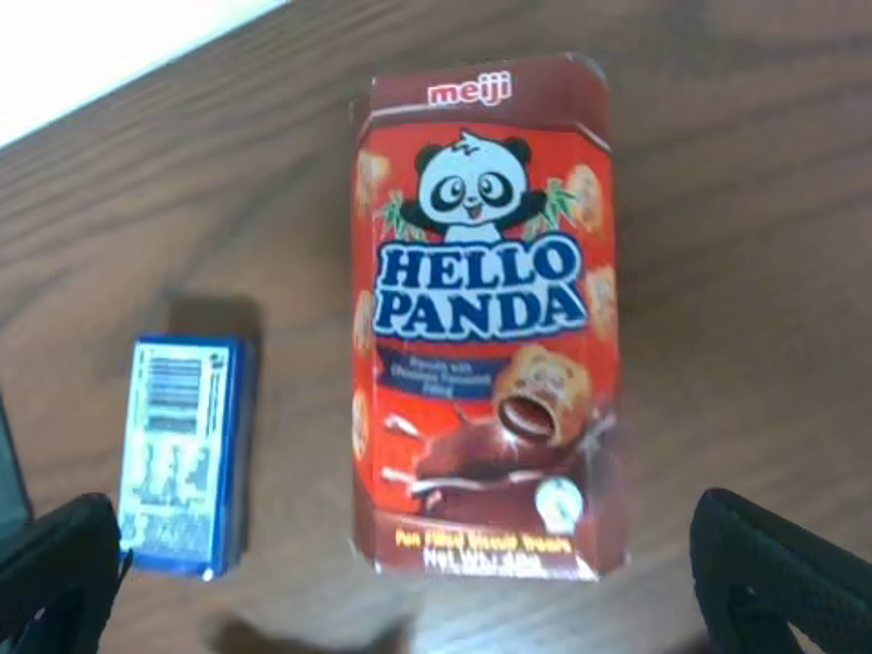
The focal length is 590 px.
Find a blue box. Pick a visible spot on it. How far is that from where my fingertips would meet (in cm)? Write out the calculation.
Where the fingertips would meet: pixel (394, 541), depth ≈ 9.5 cm
Blue box: pixel (182, 456), depth ≈ 19.1 cm
Ahead = object depth − fingertip depth = 19.1 − 9.5 = 9.6 cm
Right of the fingertips ≈ -6.9 cm
Down from the fingertips ≈ 0.8 cm
Total distance = √(ahead² + right² + down²) = √(9.6² + (-6.9)² + 0.8²) = 11.8 cm
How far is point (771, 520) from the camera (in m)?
0.081
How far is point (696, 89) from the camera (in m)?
0.198
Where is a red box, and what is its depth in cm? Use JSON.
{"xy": [482, 318], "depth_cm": 15.9}
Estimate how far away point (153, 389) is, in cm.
19.6
